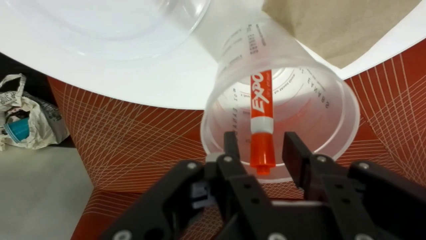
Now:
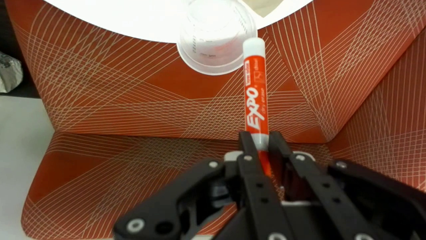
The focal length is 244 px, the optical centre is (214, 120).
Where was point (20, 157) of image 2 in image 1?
[60, 214]
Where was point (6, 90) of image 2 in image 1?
[57, 141]
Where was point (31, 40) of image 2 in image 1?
[65, 100]
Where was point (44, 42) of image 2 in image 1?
[77, 102]
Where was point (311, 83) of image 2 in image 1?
[395, 130]
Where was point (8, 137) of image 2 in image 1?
[53, 191]
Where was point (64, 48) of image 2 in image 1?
[97, 107]
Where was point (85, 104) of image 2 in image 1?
[121, 162]
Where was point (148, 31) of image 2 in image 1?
[172, 97]
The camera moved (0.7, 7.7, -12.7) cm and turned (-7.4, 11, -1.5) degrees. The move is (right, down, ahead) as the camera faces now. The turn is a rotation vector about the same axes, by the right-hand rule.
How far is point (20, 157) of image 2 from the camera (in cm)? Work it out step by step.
Same point in image 1: (60, 214)
Lens distortion: small
Without the rotation = (60, 214) rotated by (7.4, -11, 1.5) degrees = (-9, 186)
Parallax in x = -9 - 20 = -29 px
Pixels from centre = -9 - 214 = -223 px
Depth = (focal length * move right - pixels from centre * move ahead) / parallax = (244 * 0.7 - (-223) * (-12.7)) / (-29) = (170.8 - 2832.1) / (-29) = -2661.3 / (-29) = 91.8 cm
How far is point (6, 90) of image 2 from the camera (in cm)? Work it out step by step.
Same point in image 1: (57, 141)
Lens distortion: small
Without the rotation = (57, 141) rotated by (7.4, -11, 1.5) degrees = (-19, 105)
Parallax in x = -19 - 6 = -25 px
Pixels from centre = -19 - 214 = -233 px
Depth = (focal length * move right - pixels from centre * move ahead) / parallax = (244 * 0.7 - (-233) * (-12.7)) / (-25) = (170.8 - 2959.1) / (-25) = -2788.3 / (-25) = 111.5 cm
